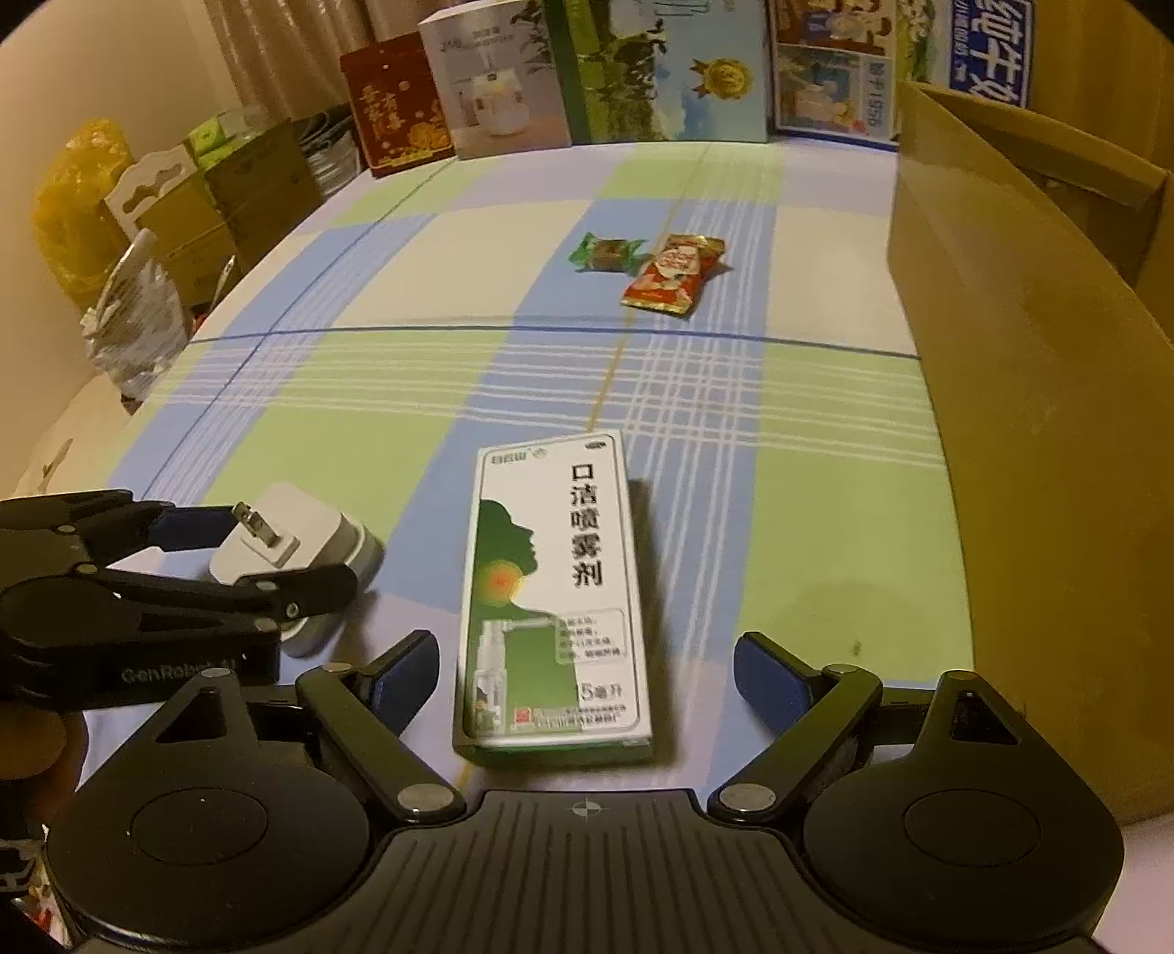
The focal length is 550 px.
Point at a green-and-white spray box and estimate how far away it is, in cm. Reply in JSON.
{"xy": [562, 595], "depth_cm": 14.6}
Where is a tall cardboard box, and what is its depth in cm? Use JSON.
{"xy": [1028, 412], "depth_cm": 12.2}
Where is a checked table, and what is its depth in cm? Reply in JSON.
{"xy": [808, 514], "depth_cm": 20.0}
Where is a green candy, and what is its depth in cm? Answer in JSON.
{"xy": [606, 254], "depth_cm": 31.2}
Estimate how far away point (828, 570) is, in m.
0.185
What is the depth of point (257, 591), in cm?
14.2
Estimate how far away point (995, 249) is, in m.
0.132
